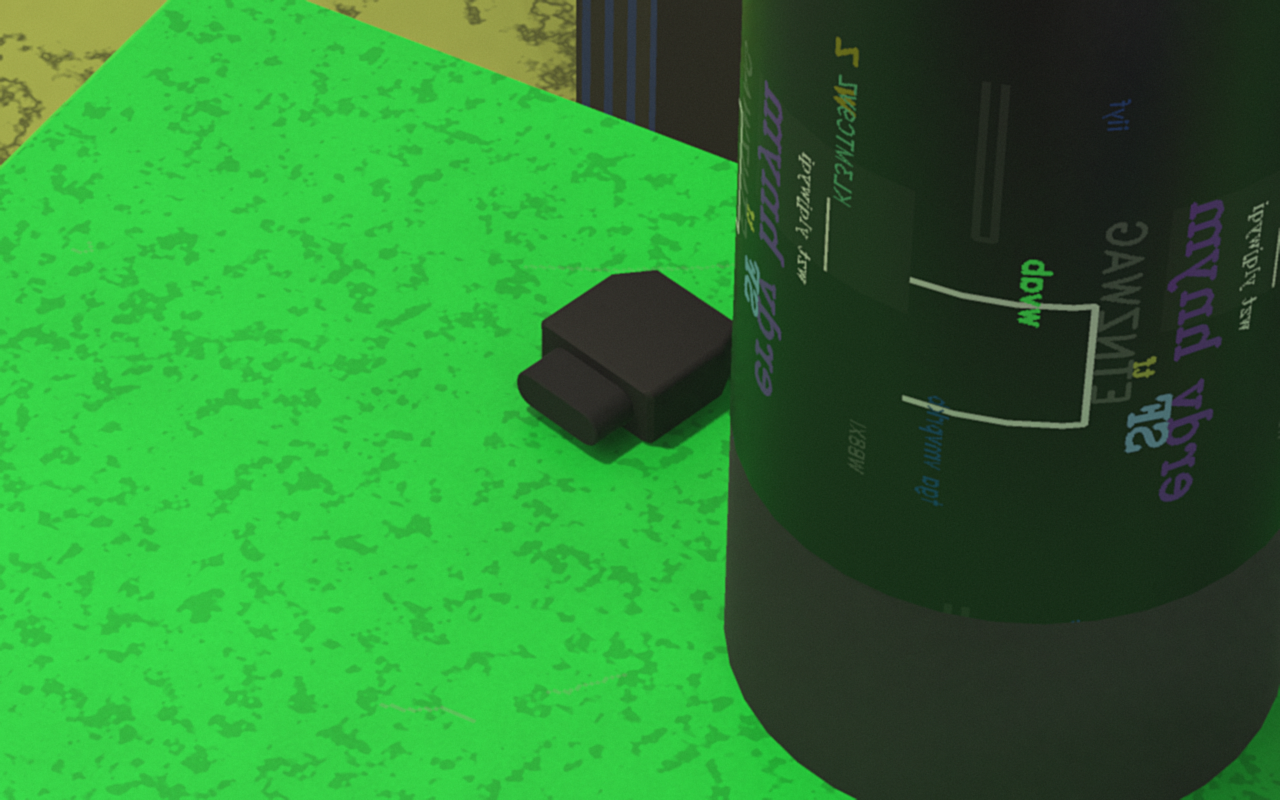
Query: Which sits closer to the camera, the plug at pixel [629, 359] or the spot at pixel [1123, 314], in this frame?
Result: the spot at pixel [1123, 314]
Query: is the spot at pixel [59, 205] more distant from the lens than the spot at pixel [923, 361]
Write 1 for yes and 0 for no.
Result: 1
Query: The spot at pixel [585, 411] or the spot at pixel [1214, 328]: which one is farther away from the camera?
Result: the spot at pixel [585, 411]
